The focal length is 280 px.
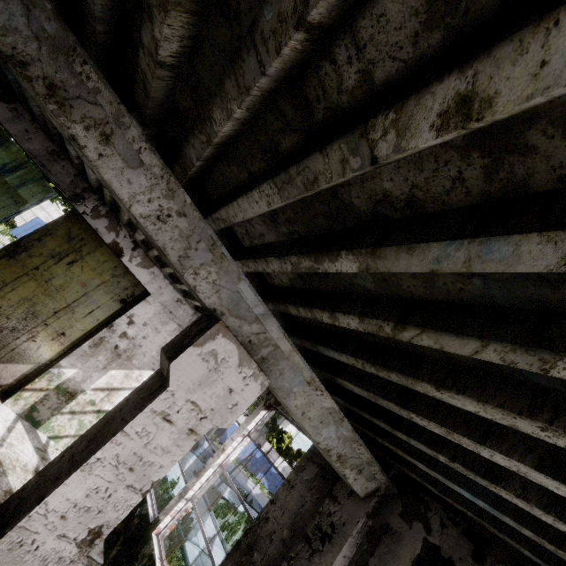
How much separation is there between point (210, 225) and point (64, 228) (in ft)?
21.2

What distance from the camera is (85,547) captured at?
2025 mm

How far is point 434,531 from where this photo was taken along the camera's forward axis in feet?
10.6

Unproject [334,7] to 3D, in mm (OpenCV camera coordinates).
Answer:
(168, -893, 917)

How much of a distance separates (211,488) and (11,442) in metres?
11.2

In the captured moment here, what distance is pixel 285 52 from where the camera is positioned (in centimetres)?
108

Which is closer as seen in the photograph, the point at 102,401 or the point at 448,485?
the point at 448,485

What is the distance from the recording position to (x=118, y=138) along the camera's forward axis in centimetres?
208

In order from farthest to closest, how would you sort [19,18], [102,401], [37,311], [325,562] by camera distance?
[102,401] → [37,311] → [325,562] → [19,18]

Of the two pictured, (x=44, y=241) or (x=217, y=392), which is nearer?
(x=217, y=392)

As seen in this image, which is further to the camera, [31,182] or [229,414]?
[31,182]

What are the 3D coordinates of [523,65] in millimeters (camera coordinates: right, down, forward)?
(560, -508, 660)

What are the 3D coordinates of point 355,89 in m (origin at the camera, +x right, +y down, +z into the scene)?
(0.29, -0.78, 1.14)

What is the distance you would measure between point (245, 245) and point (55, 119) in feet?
5.67

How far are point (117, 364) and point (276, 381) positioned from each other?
6.43 metres

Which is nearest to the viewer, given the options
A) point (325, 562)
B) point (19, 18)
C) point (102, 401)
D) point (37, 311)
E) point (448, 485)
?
point (19, 18)

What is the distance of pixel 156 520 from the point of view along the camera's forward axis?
217 inches

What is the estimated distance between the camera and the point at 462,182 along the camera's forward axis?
108 centimetres

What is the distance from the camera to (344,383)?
9.88ft

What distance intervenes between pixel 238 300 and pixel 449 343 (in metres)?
1.72

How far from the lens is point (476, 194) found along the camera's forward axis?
42.0 inches

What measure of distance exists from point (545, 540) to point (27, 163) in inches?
455

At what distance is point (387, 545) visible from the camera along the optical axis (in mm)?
3365
